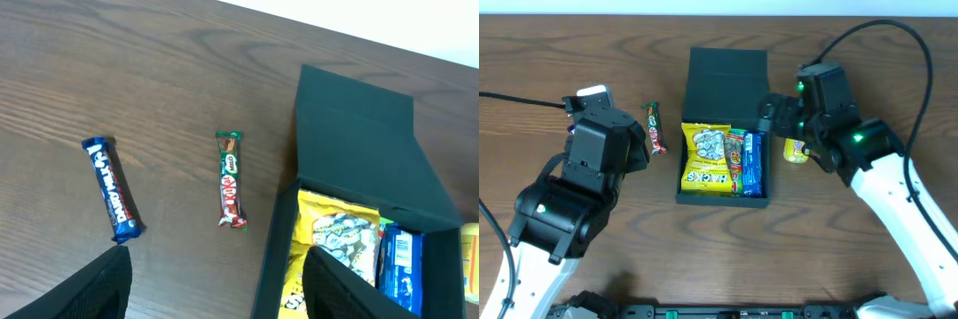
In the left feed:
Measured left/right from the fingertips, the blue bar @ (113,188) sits 125 mm left.
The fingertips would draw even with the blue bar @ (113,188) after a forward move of 232 mm.
